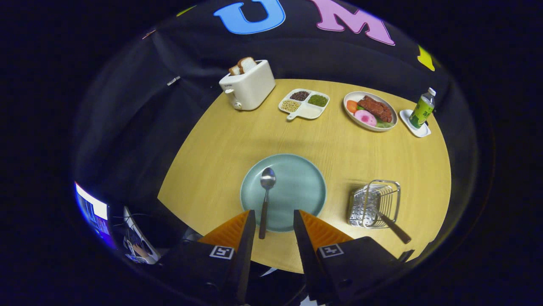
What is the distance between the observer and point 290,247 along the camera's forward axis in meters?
0.247

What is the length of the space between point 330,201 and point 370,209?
0.335 feet

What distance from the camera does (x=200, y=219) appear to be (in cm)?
32.5

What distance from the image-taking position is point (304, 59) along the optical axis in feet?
1.526

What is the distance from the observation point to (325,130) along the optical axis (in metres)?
0.390

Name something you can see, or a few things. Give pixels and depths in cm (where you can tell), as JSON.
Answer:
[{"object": "green bottle", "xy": [422, 109]}, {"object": "white toaster", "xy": [248, 85], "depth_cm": 40.7}, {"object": "screen", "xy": [95, 212]}, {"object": "pale green plate", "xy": [297, 187], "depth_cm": 31.8}, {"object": "wire cutlery holder", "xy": [375, 203]}, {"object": "dark-handled utensil", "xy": [392, 227]}]

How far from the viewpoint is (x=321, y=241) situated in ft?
0.265

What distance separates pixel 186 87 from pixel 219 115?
1.823 feet

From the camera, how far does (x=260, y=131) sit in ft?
1.450

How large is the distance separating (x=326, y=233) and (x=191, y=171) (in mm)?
470

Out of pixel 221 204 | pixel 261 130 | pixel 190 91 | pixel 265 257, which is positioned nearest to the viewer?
pixel 265 257

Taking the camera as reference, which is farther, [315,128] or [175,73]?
[175,73]

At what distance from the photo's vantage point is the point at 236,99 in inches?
18.12

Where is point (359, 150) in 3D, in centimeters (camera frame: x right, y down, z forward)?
(22.9, -2.5, 32.9)

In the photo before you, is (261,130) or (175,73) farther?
(175,73)

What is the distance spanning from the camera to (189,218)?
1.090 feet

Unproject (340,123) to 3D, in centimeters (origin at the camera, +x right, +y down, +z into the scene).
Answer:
(20.6, -12.7, 39.1)

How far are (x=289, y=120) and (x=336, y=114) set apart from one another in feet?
0.523
